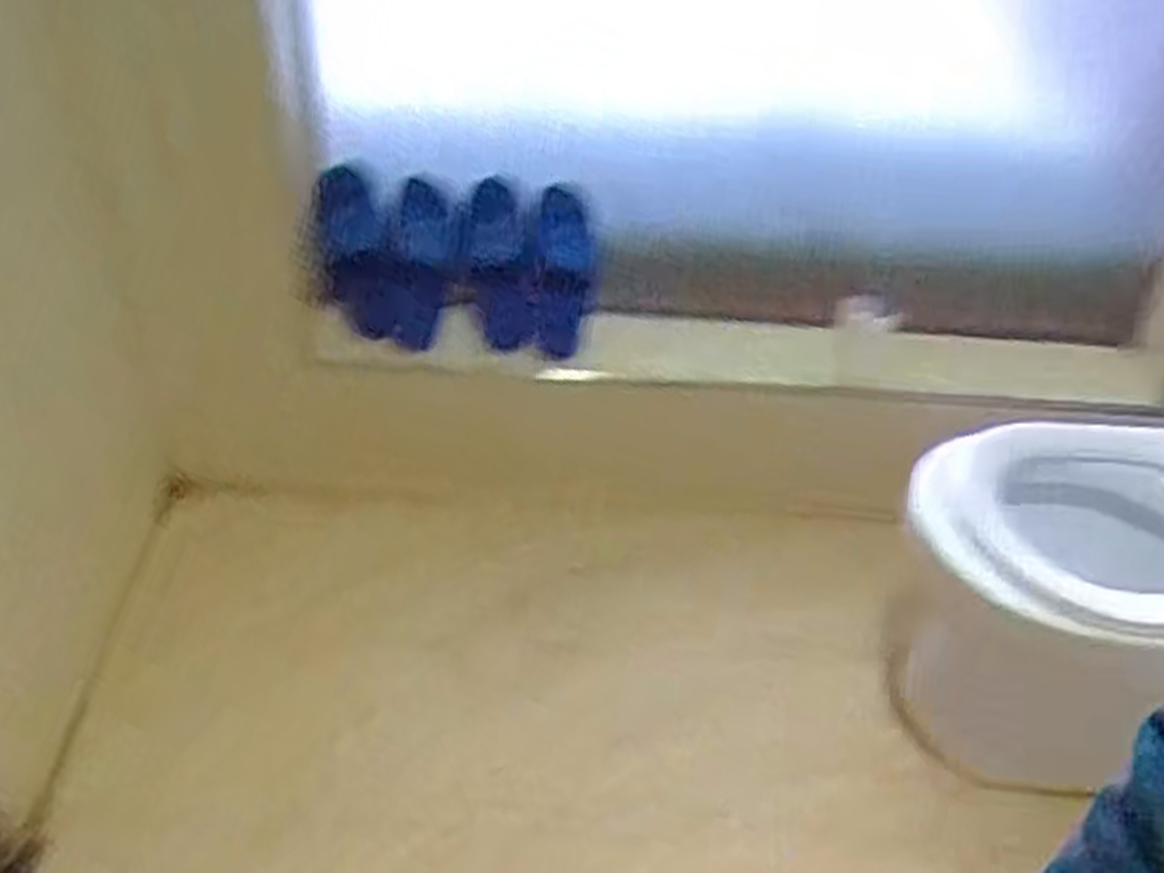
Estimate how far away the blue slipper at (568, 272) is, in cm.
142.1
